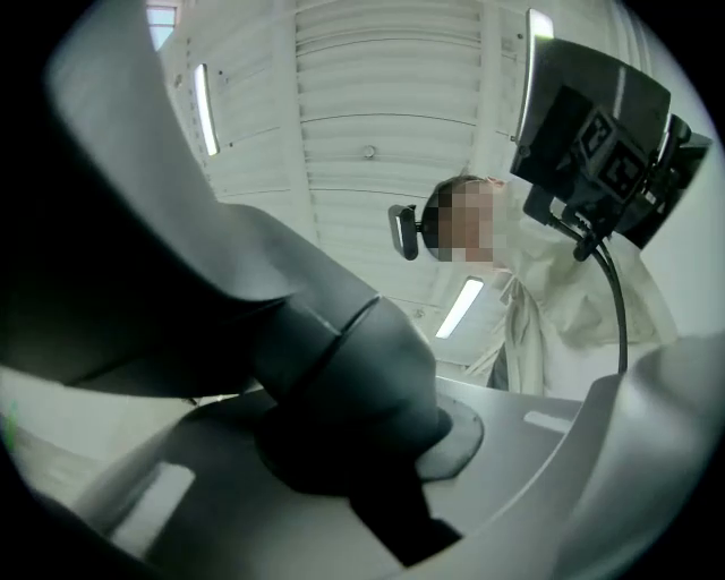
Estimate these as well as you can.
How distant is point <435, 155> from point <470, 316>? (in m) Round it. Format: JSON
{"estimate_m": 2.0}
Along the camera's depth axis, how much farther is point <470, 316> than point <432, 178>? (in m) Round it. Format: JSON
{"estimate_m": 0.9}
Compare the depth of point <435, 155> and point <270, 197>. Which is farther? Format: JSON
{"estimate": "point <270, 197>"}
